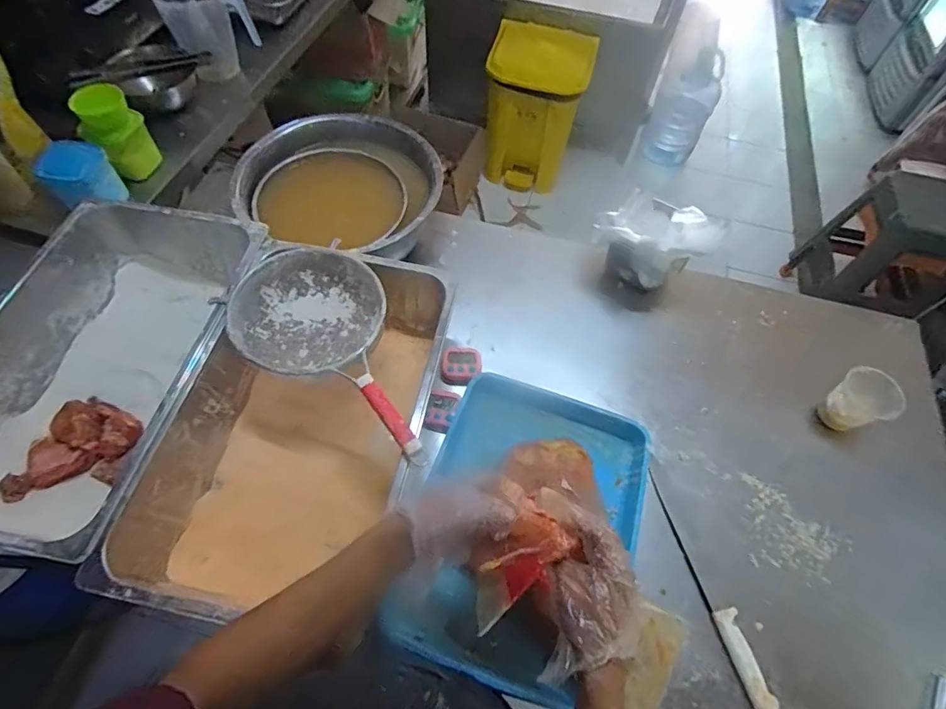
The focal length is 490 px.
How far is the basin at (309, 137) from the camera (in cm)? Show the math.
Opposite edges: (241, 156), (436, 206)
Actual size ≈ 39.2 cm
Apparent size = √((436 - 241)² + (206 - 156)²) = 201 px
Distance = focal length · actual size / apparent size = 490 · 39.2 / 201 = 95.6 cm
